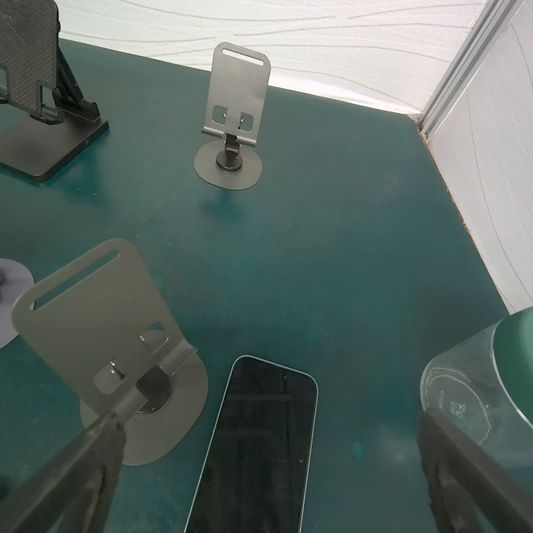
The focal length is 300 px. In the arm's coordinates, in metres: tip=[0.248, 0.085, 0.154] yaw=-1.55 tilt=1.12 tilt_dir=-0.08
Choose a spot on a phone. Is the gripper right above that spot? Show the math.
Phone: at (249, 495)
Spot straight below the gripper: (226, 465)
Error right in the picture ≈ 0.016 m
Error up in the picture ≈ -0.015 m
Picture right, in the arm's axes = (cos(yaw), sin(yaw)) = (cos(-1.55), sin(-1.55)) = (0.021, -1.000)
Picture up, in the arm's axes = (-sin(yaw), cos(yaw)) = (1.000, 0.021)
Move = error right · picture right + error up · picture up = 0.016 · (0.021, -1.000) + (-0.015) · (1.000, 0.021) = (-0.015, -0.016) m
New position = tip + move = (0.248, 0.085) + (-0.015, -0.016) = (0.233, 0.069) m
Length of the move = √((-0.015)² + (-0.016)²) = 0.022 m
Lined up (within 0.02 m)? 0.022 ≥ 0.02, so no
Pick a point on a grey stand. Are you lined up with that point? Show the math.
Grey stand: at (107, 336)
Spot straight below the gripper: (226, 465)
Error right in the picture ≈ -0.073 m
Error up in the picture ≈ 0.047 m
Picture right, in the arm's axes = (cos(yaw), sin(yaw)) = (cos(-1.55), sin(-1.55)) = (0.021, -1.000)
Picture up, in the arm's axes = (-sin(yaw), cos(yaw)) = (1.000, 0.021)
Move = error right · picture right + error up · picture up = -0.073 · (0.021, -1.000) + 0.047 · (1.000, 0.021) = (0.045, 0.074) m
New position = tip + move = (0.248, 0.085) + (0.045, 0.074) = (0.293, 0.159) m
Length of the move = √(0.045² + 0.074²) = 0.087 m
Lined up (within 0.02 m)? 0.087 ≥ 0.02, so no
